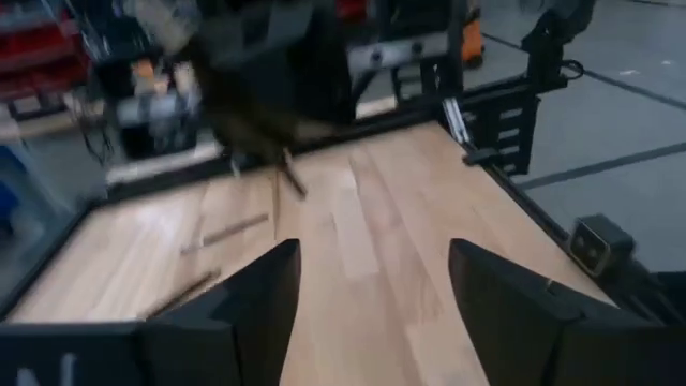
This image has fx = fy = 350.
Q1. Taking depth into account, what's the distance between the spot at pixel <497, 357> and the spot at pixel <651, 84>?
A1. 335.8 cm

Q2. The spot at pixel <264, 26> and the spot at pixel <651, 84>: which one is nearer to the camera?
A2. The spot at pixel <264, 26>

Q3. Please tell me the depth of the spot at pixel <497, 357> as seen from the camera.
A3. 7.9 cm

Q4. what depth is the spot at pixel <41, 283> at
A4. 54.8 cm

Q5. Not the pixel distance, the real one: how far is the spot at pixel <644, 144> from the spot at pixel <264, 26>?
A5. 248.1 cm

